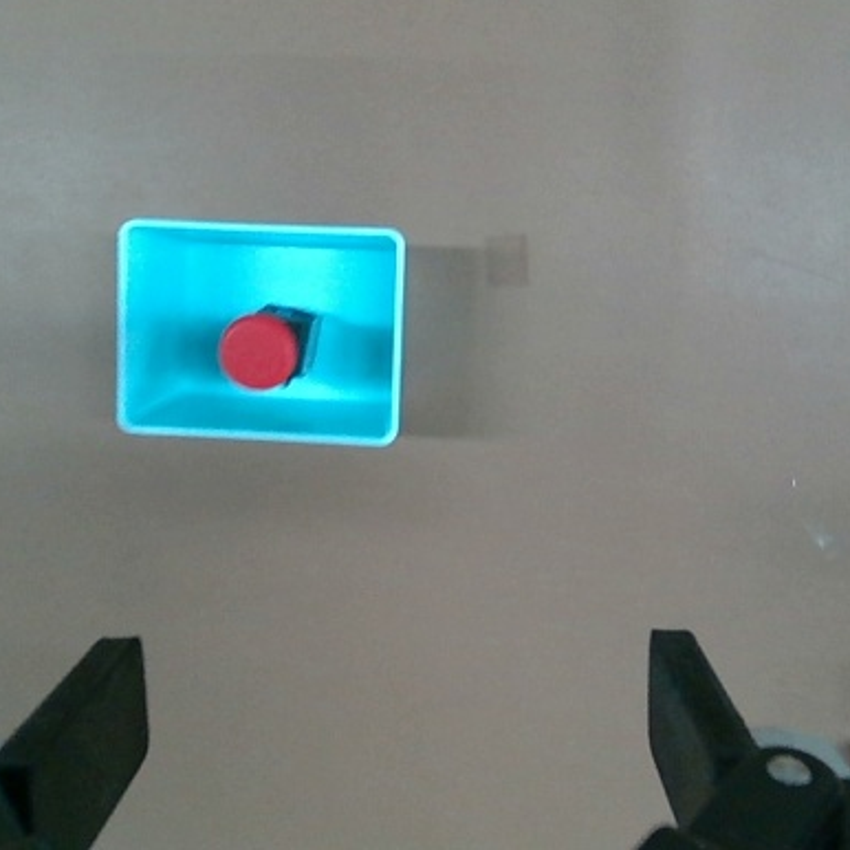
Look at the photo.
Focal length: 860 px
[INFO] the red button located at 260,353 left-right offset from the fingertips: Left: 87 mm.
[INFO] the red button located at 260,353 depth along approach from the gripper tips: 264 mm.
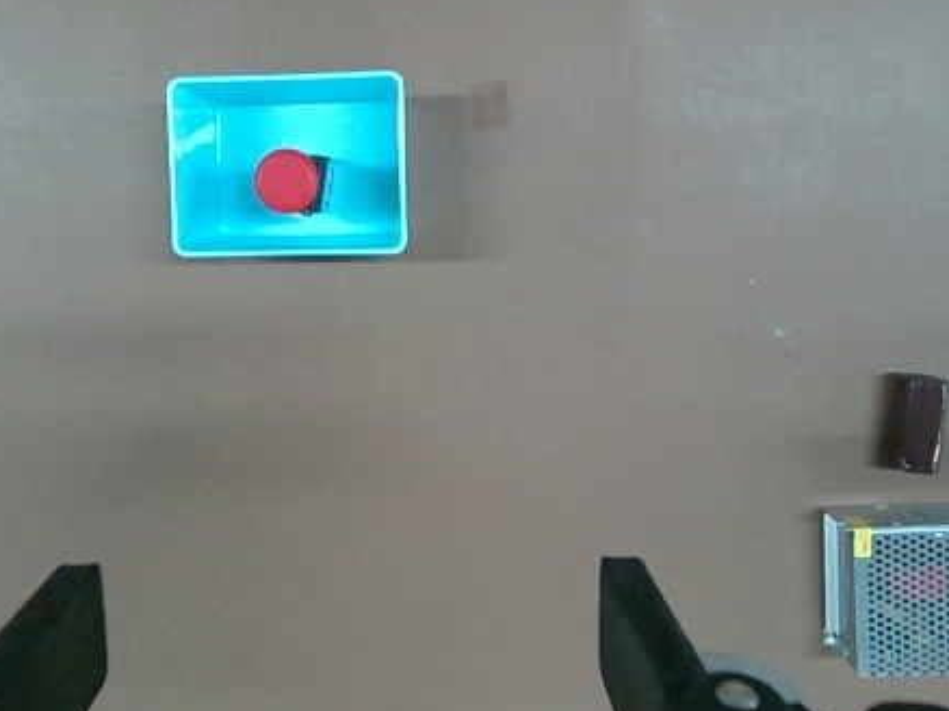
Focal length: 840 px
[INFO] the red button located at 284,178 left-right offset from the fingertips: Left: 64 mm.
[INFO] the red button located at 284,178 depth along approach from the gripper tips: 340 mm.
